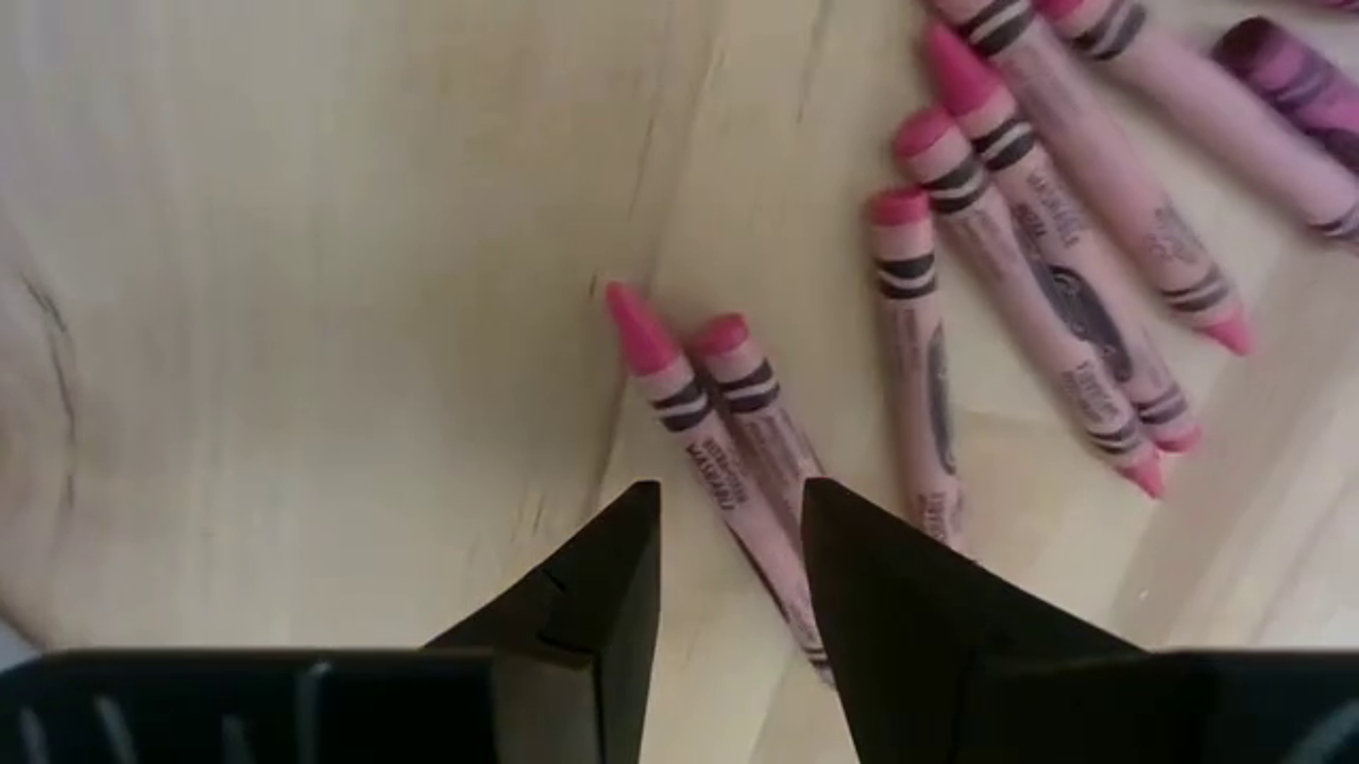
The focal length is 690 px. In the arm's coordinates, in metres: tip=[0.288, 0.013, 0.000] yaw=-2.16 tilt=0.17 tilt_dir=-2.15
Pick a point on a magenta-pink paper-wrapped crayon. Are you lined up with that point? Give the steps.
Magenta-pink paper-wrapped crayon: at (1281, 66)
Spot straight below the gripper: (732, 482)
Offset right in the image ≈ 0.083 m
Offset up in the image ≈ 0.065 m
Image right, in the arm's axes = (cos(yaw), sin(yaw)) = (cos(-2.16), sin(-2.16)) = (-0.556, -0.831)
Image up, in the arm's axes = (-sin(yaw), cos(yaw)) = (0.831, -0.556)
Move = offset right * image right + offset up * image up = 0.083 * (-0.556, -0.831) + 0.065 * (0.831, -0.556) = (0.008, -0.105) m
Target = tip + move = (0.288, 0.013) + (0.008, -0.105) = (0.296, -0.092) m
Distance to move = sqrt(0.008^2 + (-0.105)^2) = 0.105 m
Lined up (within 0.02 m)? 0.105 >= 0.02, so no
